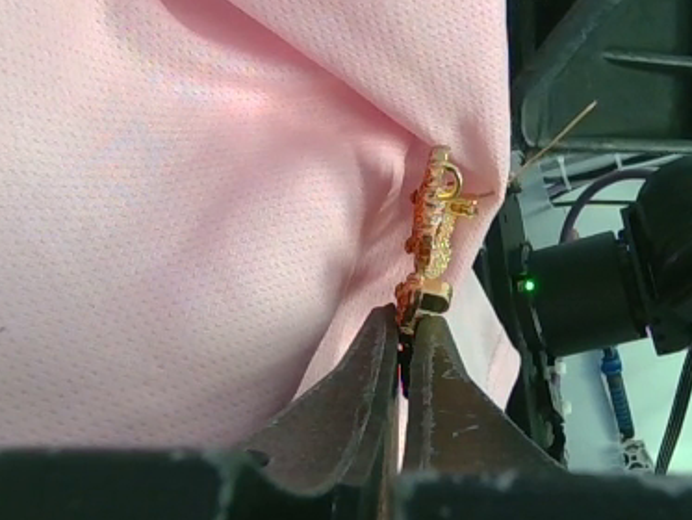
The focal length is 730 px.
<question>What's the depth to the brooch at pixel x=435, y=229, in inches? A rough figure will do. Format: JSON</question>
<answer>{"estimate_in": 6}</answer>
<question>Taking depth into account, what's the distance between the pink T-shirt at pixel x=130, y=127 and pixel x=464, y=390, in inches? A rough figure will do. Format: JSON</question>
<answer>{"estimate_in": 3}</answer>
<question>I want to know how far the pink T-shirt at pixel x=130, y=127 is from the camera. [inches] A rough figure will do. Format: JSON</question>
<answer>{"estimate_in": 5}</answer>
<question>Estimate depth: pixel x=58, y=160. [inches] A rough figure will do. Format: JSON</question>
<answer>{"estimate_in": 5}</answer>
<question>What depth does the camera see pixel x=130, y=112 at, in inches? A rough figure will do. Format: JSON</question>
<answer>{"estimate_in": 6}</answer>
